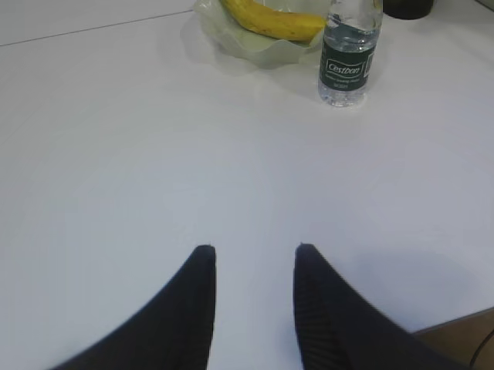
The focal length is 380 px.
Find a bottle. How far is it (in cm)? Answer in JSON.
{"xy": [352, 28], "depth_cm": 40.1}
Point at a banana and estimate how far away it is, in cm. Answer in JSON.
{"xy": [255, 17], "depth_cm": 57.5}
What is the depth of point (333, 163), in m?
0.425
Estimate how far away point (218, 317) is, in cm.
32.8
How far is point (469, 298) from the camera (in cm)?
32.4
